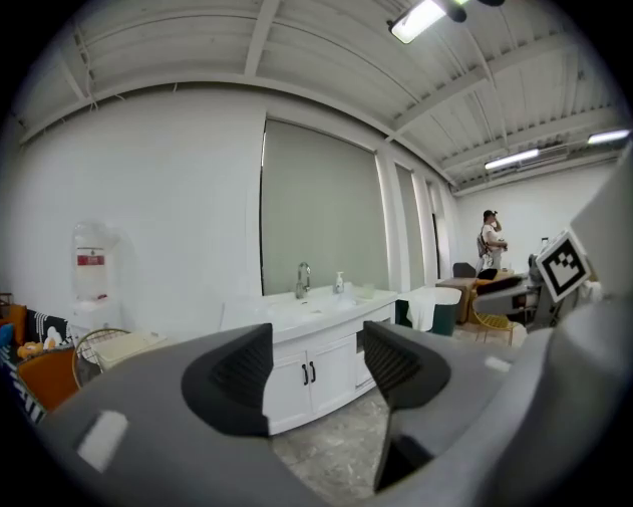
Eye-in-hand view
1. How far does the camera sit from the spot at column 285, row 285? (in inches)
The spot at column 285, row 285 sits about 47.5 inches away.
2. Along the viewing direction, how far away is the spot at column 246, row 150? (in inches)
Approximately 38.0 inches.
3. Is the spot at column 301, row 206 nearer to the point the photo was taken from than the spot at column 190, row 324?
No
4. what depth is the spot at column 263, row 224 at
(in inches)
Depth: 45.5 inches.
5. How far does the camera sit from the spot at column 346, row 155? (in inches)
Approximately 64.0 inches.
